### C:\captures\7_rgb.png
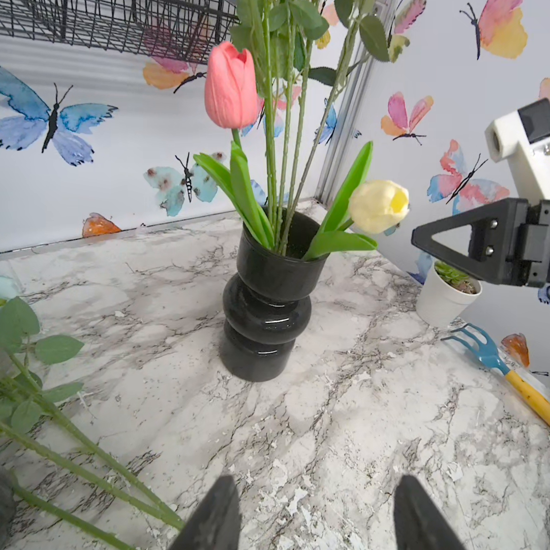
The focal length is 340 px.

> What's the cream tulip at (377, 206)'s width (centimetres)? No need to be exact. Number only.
4
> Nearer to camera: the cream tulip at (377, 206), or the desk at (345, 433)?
cream tulip
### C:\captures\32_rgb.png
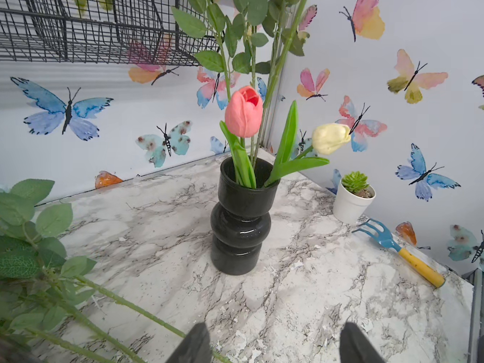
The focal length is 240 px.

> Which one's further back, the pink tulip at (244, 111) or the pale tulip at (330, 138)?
pale tulip
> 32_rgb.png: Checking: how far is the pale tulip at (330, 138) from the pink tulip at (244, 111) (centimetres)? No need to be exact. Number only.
10
